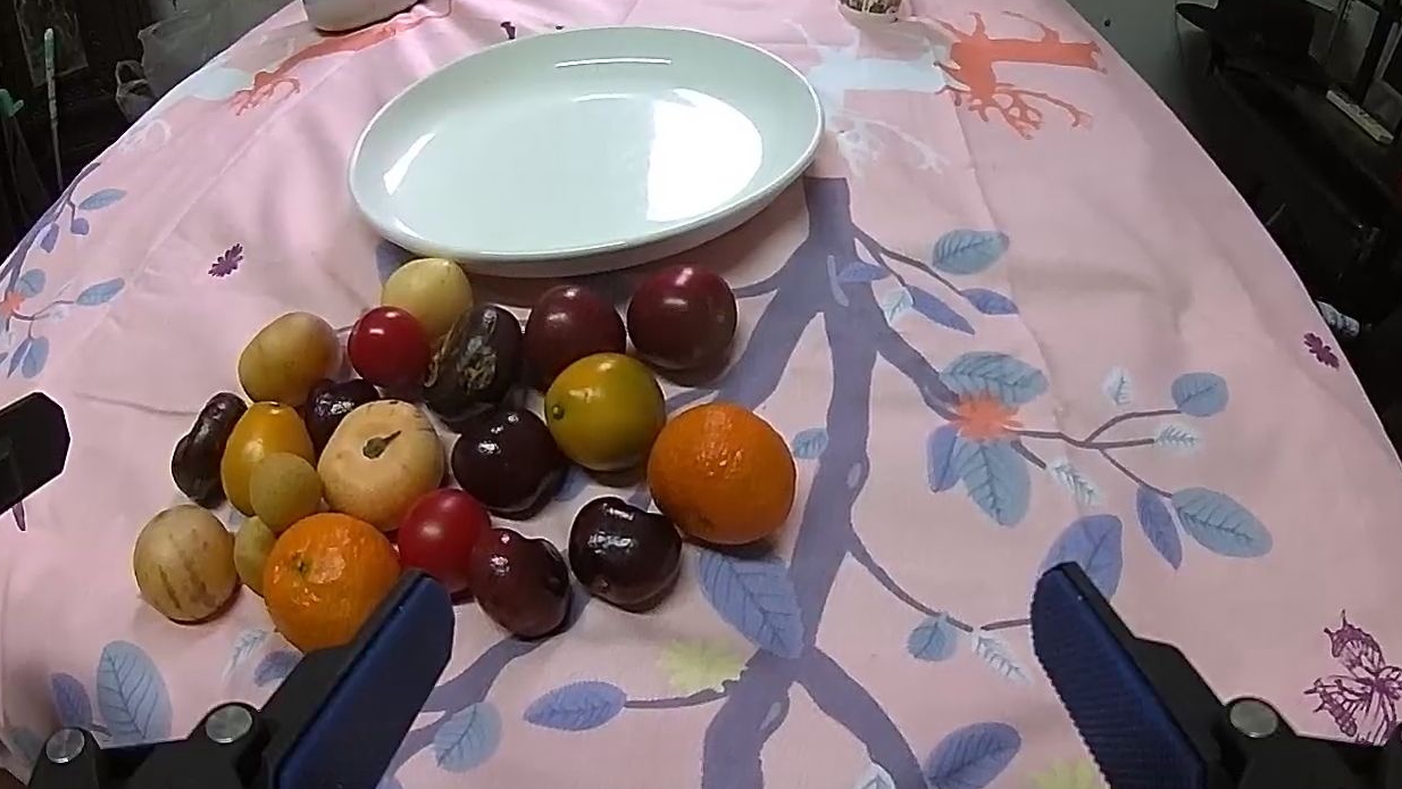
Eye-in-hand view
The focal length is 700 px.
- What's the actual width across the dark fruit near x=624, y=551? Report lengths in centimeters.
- I'd put it at 3.4 cm.
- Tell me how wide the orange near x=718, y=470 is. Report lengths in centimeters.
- Around 4.4 cm across.
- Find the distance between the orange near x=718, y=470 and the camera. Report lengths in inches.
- It's 7.9 in away.
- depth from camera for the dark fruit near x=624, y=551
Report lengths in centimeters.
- 19.5 cm, roughly.
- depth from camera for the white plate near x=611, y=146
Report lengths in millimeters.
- I'd estimate 377 mm.
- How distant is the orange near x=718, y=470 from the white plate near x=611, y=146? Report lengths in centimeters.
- My estimate is 24.6 cm.
